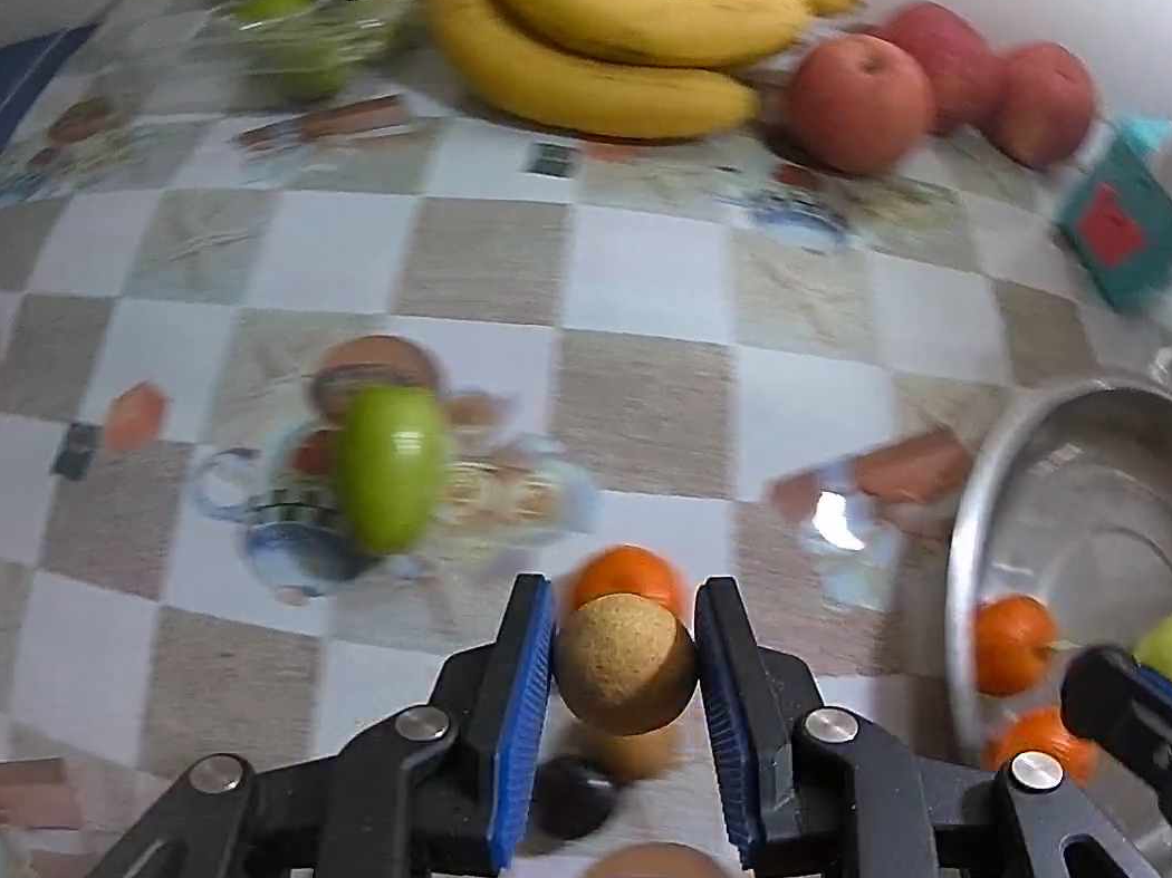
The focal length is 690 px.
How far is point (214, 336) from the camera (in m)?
0.243
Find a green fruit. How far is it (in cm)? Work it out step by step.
Position in the image: (391, 456)
Edges: (391, 386), (391, 553)
Size in the image = 553 − 386 = 167 px
Actual size ≈ 5.2 cm
Depth = focal length × actual size ÷ size in the image = 690 × 5.2 ÷ 167 = 21.5 cm
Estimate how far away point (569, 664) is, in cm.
10.9
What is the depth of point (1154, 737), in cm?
10.5
